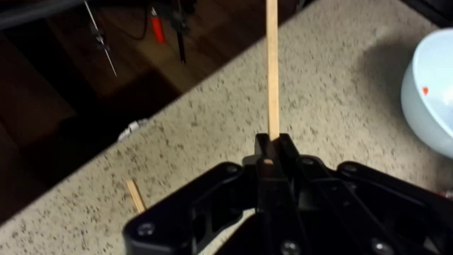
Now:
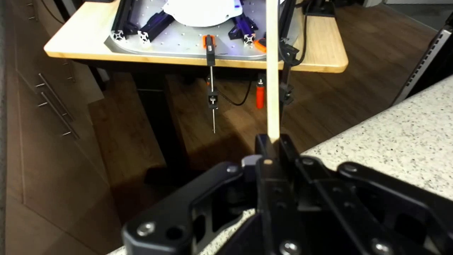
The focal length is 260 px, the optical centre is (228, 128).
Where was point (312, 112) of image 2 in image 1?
[229, 36]
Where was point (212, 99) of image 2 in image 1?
[100, 38]
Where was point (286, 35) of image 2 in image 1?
out of view
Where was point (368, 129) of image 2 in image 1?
[248, 58]
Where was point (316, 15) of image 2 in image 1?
out of view
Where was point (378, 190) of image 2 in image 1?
on the gripper
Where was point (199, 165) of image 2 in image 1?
[120, 108]
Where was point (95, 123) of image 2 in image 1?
out of view
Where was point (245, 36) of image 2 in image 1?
out of view
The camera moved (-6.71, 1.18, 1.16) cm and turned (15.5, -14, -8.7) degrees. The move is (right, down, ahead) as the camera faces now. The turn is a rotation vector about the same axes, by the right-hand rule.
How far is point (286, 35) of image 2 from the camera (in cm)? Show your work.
Same point in image 1: out of view, so can't triangulate
Depth ≈ 56.5 cm
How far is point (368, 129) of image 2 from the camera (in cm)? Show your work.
Same point in image 1: (248, 58)
Lens distortion: small
With the camera's turn undone = (248, 58) rotated by (-15.5, 14, 8.7) degrees = (318, 137)
Disparity in x = 318 - 368 = -50 px
Pixels from centre = 318 - 228 = 90 px
Depth = (focal length * move right - pixels from centre * move ahead) / disparity = (260 * (-6.71) - 90 * 1.16) / (-50) = (-1744.6 - 104.4) / (-50) = -1849 / (-50) = 37.0 cm
